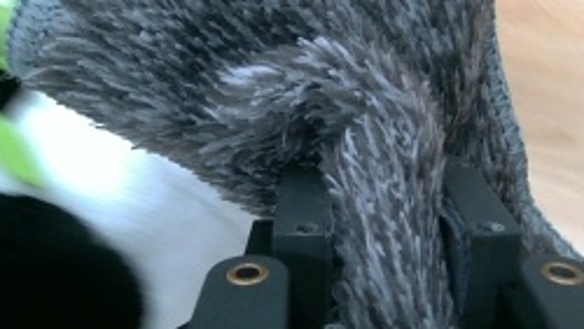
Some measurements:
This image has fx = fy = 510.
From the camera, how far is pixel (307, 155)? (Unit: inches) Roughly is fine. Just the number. 4
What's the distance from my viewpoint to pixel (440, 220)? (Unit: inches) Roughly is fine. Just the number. 3
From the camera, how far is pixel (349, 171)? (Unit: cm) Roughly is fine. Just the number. 8
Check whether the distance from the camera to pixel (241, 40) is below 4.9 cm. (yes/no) no
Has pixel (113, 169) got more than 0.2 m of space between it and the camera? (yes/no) yes
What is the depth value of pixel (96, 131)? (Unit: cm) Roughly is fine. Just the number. 32
